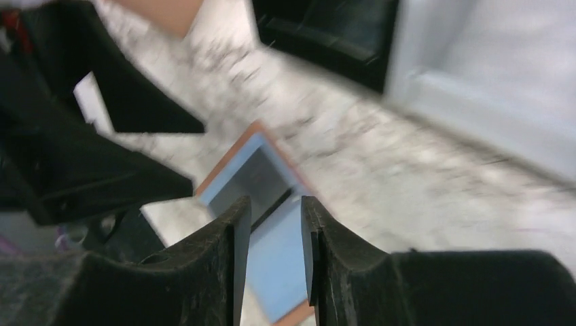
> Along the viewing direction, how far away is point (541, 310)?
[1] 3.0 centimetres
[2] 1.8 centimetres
[1]
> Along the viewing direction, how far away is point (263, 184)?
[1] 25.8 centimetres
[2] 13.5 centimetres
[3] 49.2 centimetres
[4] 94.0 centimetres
[1]
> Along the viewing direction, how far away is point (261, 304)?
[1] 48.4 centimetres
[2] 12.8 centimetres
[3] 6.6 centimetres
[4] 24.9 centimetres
[4]
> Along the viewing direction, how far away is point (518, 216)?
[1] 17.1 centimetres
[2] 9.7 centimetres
[1]
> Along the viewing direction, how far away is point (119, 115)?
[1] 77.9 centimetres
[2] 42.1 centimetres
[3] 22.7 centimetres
[3]
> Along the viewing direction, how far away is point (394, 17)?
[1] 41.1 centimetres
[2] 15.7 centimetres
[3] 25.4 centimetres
[2]
